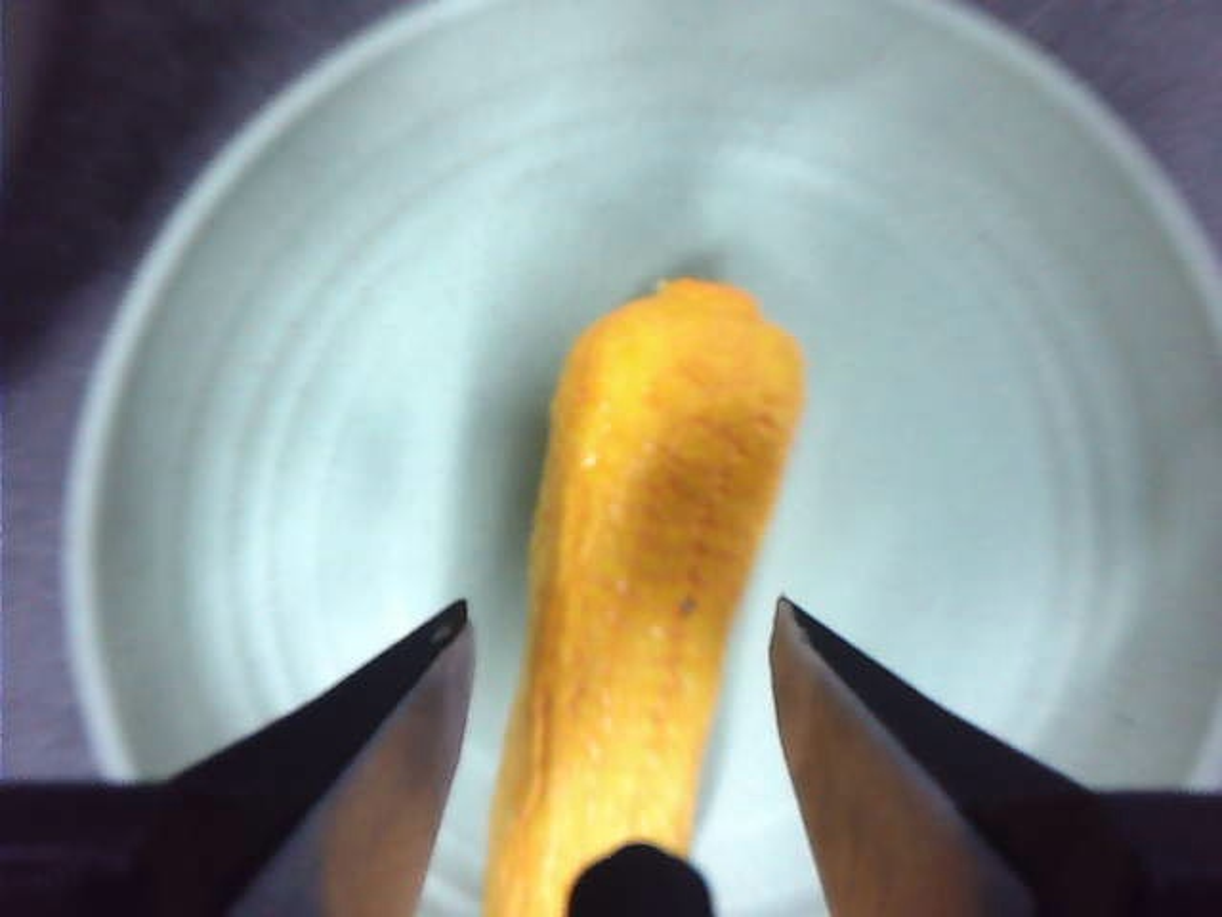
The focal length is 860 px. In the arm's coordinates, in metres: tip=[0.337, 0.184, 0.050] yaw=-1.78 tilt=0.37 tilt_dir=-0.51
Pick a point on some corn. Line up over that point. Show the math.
Corn: at (657, 572)
Going straight down, the gripper lands at: (624, 620)
Error right in the image ≈ 0.005 m
Error up in the image ≈ 0.008 m
Image right, in the arm's axes = (cos(yaw), sin(yaw)) = (cos(-1.78), sin(-1.78)) = (-0.208, -0.978)
Image up, in the arm's axes = (-sin(yaw), cos(yaw)) = (0.978, -0.208)
Move = error right × image right + error up × image up = 0.005 × (-0.208, -0.978) + 0.008 × (0.978, -0.208) = (0.007, -0.007) m
Goal = tip + move = (0.337, 0.184) + (0.007, -0.007) = (0.344, 0.177) m
Distance to move = √(0.007² + (-0.007)²) = 0.010 m
Lined up before the move (within 0.02 m)? 0.010 < 0.02, so yes
